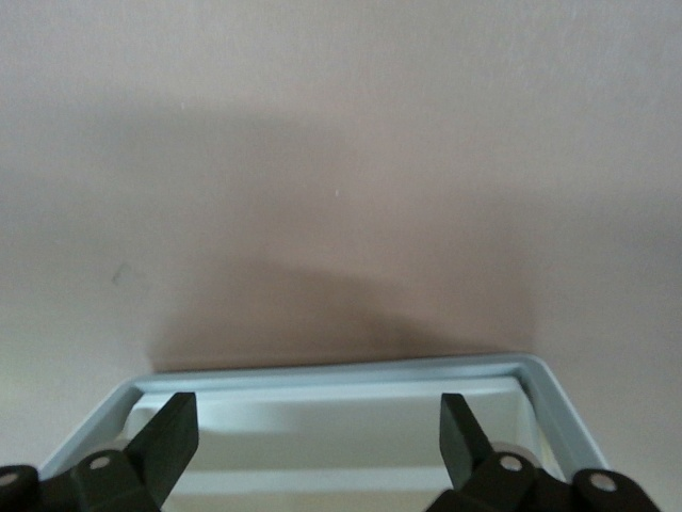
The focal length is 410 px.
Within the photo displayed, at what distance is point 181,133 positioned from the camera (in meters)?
0.230

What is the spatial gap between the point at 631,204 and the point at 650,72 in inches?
2.50

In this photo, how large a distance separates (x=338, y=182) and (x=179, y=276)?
122 millimetres

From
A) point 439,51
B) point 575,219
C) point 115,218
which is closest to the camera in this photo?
point 439,51

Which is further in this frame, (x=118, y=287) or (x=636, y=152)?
(x=118, y=287)

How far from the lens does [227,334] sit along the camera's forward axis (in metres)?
0.279

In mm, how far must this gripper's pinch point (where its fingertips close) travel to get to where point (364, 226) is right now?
112

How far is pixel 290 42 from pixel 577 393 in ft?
0.880

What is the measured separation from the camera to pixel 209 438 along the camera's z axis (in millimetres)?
282

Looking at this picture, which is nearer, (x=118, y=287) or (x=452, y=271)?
(x=452, y=271)

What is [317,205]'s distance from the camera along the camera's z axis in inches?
9.30

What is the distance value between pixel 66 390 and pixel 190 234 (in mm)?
180

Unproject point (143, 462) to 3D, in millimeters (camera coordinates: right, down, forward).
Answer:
(-56, 56, 114)

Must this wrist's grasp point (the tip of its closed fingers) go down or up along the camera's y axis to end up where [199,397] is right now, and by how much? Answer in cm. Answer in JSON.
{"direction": "down", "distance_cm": 2.9}

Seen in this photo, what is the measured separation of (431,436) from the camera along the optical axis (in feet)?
0.849

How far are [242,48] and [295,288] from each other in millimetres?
137

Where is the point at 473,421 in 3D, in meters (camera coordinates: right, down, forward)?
(0.041, 0.050, 0.129)

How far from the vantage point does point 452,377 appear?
25.5 cm

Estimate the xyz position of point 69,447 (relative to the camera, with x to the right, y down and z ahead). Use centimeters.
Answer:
(-15.6, 10.6, 23.3)

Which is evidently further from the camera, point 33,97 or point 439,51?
point 33,97

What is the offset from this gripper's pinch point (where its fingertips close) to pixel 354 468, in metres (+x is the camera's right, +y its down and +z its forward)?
(0.017, 0.078, 0.113)

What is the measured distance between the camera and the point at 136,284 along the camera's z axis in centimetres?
27.2

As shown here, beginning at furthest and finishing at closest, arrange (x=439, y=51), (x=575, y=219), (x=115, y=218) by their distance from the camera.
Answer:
(x=115, y=218) → (x=575, y=219) → (x=439, y=51)

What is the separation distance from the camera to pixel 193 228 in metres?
0.252

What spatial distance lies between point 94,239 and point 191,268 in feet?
0.215

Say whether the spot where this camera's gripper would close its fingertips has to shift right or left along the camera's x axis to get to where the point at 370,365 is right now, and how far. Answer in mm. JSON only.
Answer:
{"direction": "right", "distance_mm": 27}

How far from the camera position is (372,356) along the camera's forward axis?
0.272m
